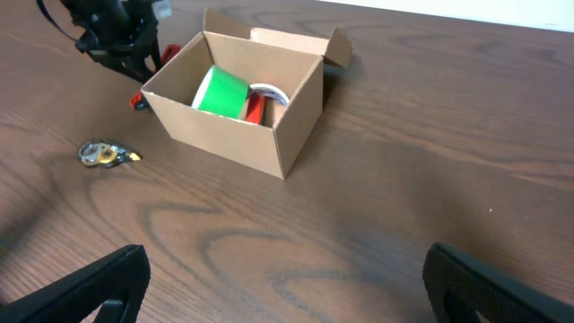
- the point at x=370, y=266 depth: 30.6 cm
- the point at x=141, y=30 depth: 37.5 cm
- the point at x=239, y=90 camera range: 37.9 cm
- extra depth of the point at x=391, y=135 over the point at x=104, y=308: 32.2 cm
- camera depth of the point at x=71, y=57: 61.1 cm
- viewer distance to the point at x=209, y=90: 35.7 cm
